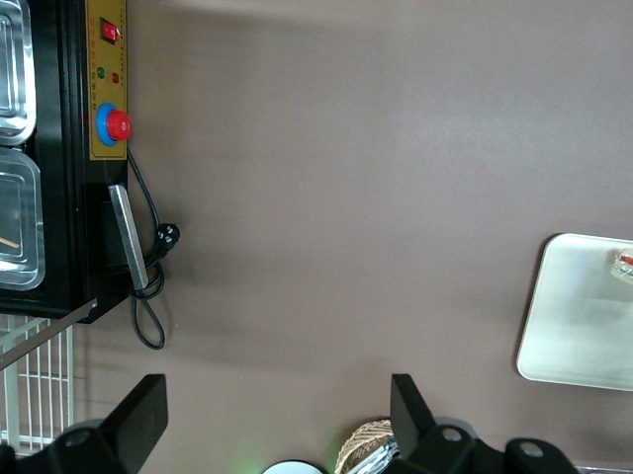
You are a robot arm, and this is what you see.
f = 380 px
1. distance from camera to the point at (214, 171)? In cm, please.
59.6 cm
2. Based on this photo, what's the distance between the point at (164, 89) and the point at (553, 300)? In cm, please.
69.7 cm
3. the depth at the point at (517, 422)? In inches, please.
26.5 in
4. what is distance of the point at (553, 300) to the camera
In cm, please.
62.2 cm
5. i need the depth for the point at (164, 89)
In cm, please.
57.3 cm
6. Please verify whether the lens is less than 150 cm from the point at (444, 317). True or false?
True
